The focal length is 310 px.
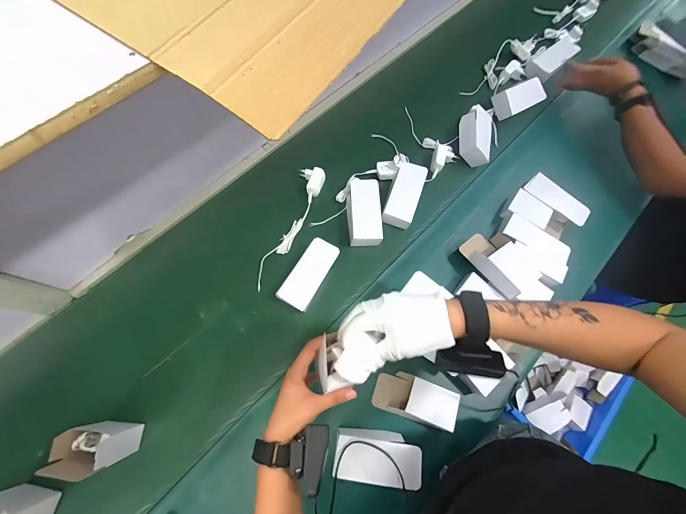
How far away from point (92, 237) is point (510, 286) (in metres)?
0.820

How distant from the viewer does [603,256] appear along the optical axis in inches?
28.73

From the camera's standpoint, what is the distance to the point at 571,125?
881 millimetres

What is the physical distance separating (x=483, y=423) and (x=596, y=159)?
78.3 centimetres

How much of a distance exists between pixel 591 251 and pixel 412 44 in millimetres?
745

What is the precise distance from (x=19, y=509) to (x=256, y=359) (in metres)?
0.385

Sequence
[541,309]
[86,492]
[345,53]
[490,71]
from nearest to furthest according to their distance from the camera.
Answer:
[345,53] < [541,309] < [86,492] < [490,71]

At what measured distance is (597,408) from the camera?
1.017m

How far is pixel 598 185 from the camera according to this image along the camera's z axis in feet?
2.552

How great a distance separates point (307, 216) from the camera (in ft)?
2.307

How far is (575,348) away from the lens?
0.314 m

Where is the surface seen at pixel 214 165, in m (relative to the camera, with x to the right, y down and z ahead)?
(-0.295, -0.209, 0.710)

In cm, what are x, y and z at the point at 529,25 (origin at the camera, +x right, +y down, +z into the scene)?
(59.3, -73.6, 98.2)

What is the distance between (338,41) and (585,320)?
354mm

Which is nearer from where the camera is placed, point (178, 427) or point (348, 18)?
point (348, 18)

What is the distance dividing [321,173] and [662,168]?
2.613 feet

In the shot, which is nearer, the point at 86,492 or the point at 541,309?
the point at 541,309

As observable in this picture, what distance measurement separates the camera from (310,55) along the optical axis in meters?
0.265

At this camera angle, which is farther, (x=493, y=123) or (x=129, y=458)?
(x=493, y=123)

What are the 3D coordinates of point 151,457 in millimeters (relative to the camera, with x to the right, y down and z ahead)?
(-335, 350, 542)

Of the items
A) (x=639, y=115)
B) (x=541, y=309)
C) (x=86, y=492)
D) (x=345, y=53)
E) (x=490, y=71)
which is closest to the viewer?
(x=345, y=53)

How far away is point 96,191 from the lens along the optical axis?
586mm

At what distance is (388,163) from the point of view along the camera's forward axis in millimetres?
733
